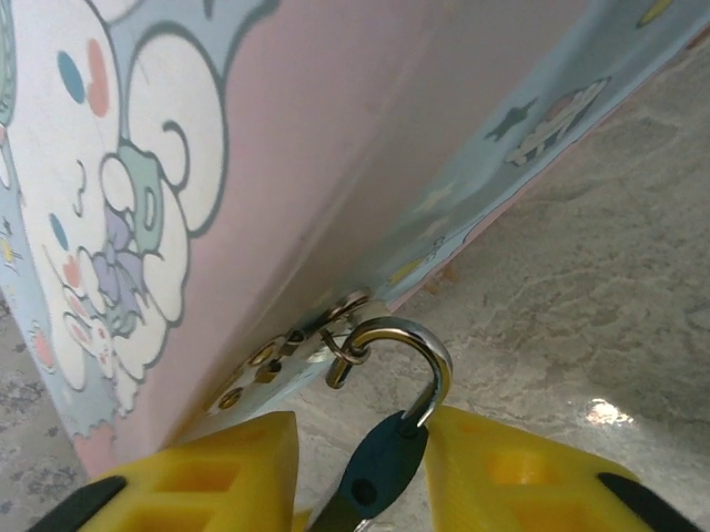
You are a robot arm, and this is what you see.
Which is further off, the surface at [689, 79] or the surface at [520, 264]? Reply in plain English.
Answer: It would be the surface at [520, 264].
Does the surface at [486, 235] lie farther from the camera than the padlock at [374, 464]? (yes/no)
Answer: yes
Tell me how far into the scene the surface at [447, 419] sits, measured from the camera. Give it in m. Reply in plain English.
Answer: Close to 0.083 m.
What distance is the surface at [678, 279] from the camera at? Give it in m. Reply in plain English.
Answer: Depth: 0.081 m.
